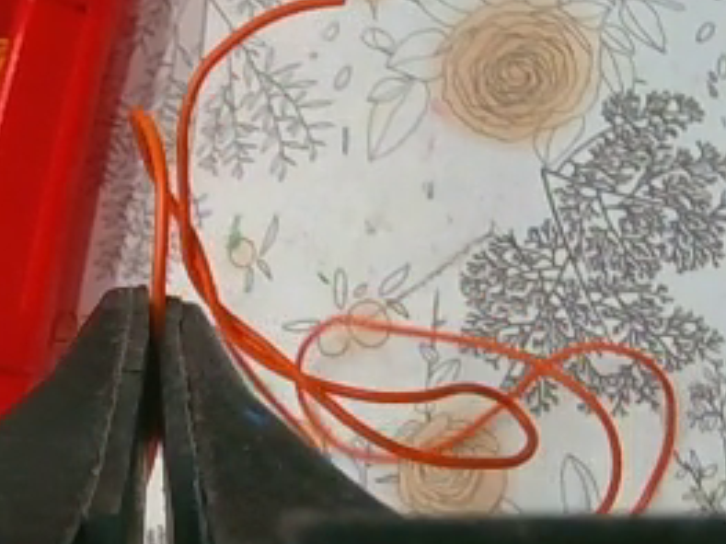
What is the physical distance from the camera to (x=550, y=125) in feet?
0.952

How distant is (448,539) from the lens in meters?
0.036

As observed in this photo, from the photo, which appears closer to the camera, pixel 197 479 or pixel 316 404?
pixel 197 479

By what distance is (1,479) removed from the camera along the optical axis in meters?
0.081

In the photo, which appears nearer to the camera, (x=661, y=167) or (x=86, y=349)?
(x=86, y=349)

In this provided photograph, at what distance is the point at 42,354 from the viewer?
28.4 cm

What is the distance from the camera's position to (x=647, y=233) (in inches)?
10.93

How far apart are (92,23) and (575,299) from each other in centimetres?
14.9

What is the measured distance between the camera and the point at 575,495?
268 millimetres

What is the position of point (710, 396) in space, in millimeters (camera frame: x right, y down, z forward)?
(77, 28, 266)

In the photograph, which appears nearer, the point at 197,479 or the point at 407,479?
the point at 197,479

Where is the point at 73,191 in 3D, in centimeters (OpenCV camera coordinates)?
(-8.0, -2.2, 29.2)

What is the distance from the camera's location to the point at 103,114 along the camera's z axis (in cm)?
32.7

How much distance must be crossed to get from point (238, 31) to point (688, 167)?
12.8 centimetres

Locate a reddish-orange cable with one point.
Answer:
[492,399]

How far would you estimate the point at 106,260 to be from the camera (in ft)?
1.034

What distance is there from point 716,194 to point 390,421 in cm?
9.5

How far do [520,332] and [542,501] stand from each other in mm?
40
